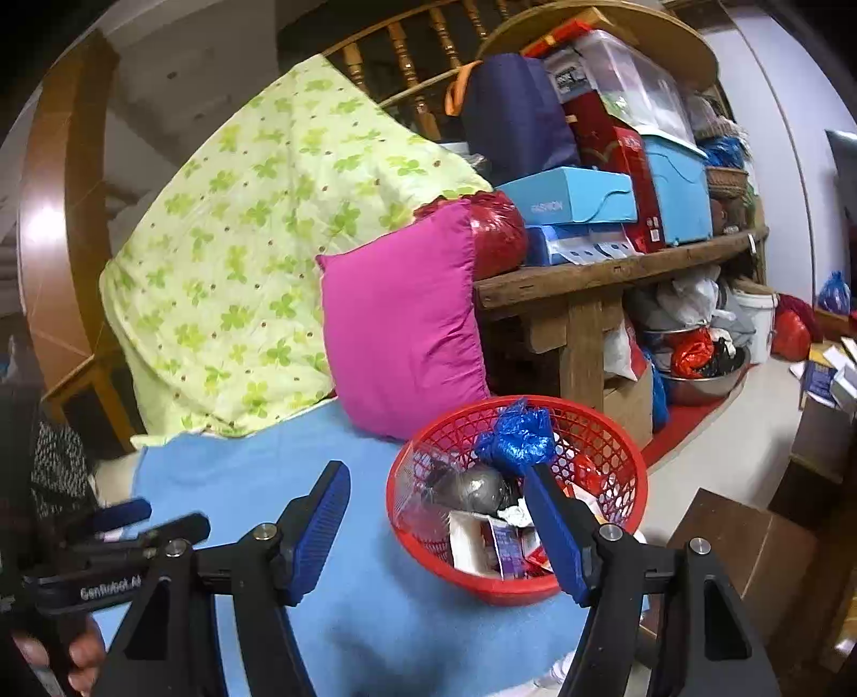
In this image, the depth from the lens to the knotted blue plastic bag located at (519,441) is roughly 30.8 cm.
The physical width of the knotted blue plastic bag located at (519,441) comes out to 7.5 cm.
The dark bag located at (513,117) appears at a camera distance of 53.9 cm.
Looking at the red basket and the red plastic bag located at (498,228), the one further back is the red plastic bag.
